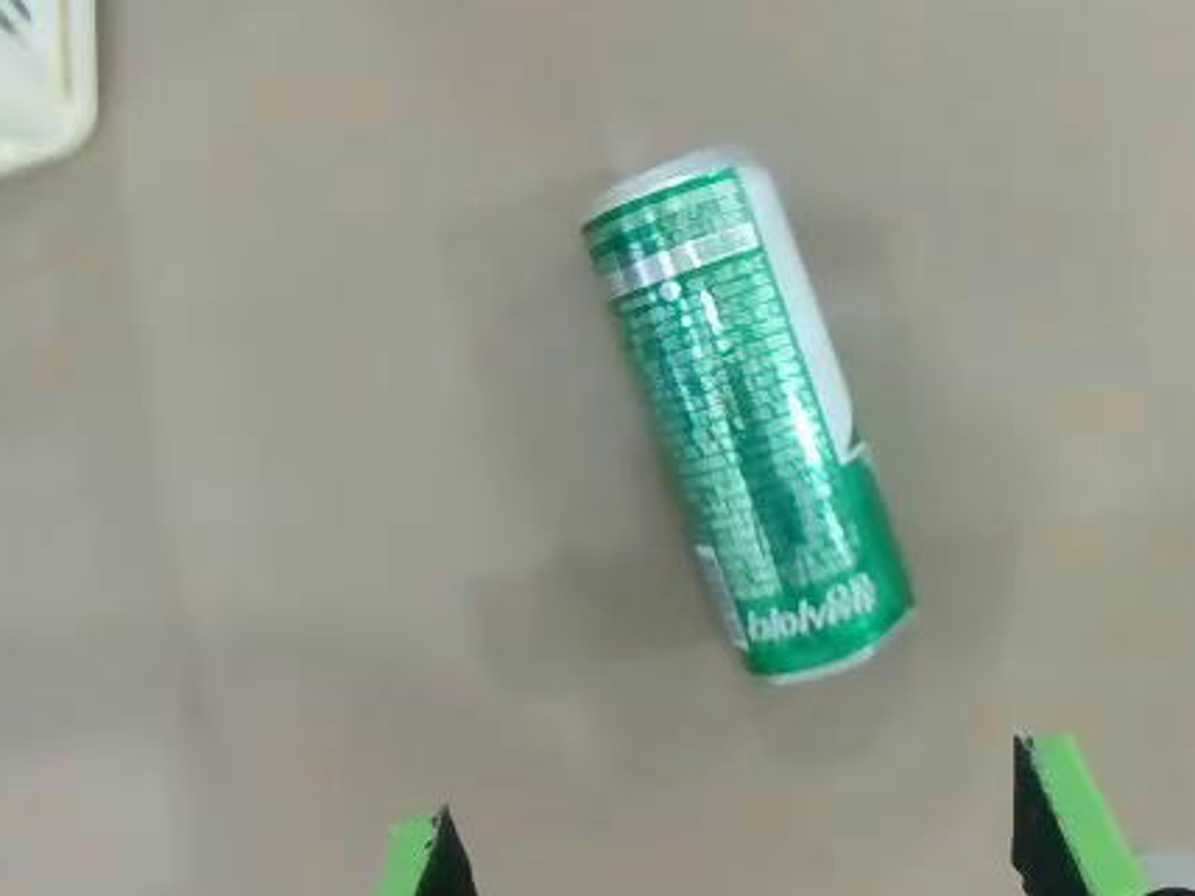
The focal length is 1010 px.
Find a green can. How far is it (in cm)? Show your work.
Location: (744, 453)
Edges: (660, 449), (844, 384)
Apparent size = √((844 - 660)² + (449 - 384)²) = 195 px
Real size ≈ 5.1 cm
Depth = focal length × real size / apparent size = 1010 × 5.1 / 195 = 26.4 cm
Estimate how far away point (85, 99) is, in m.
0.254
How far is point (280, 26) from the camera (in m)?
0.261
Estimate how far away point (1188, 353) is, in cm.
31.4
